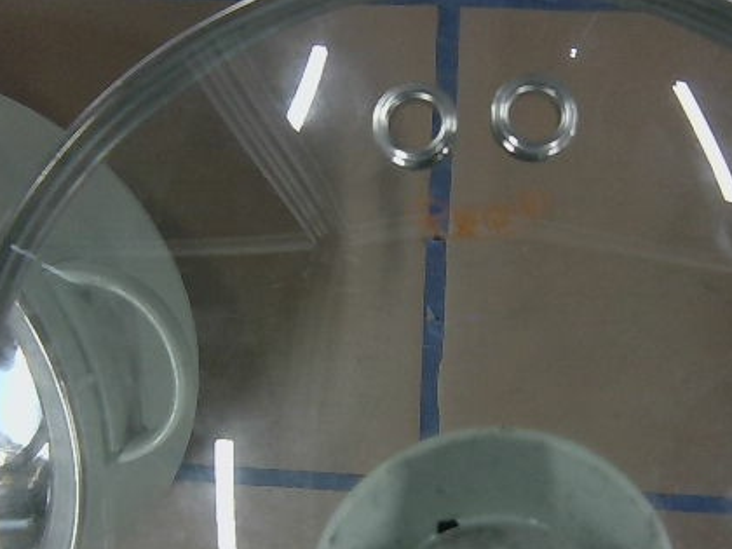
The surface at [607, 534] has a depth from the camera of 14 cm.
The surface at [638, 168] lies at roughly 36 cm from the camera.
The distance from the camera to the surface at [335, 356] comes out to 40 cm.
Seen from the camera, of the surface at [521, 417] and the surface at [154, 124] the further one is the surface at [521, 417].
